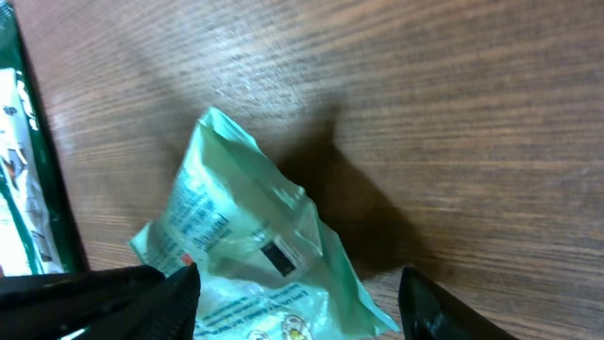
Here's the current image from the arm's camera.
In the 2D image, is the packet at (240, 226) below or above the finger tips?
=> above
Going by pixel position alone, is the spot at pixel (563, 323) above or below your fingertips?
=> below
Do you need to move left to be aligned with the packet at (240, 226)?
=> yes
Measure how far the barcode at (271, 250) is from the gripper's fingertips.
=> about 1.7 cm
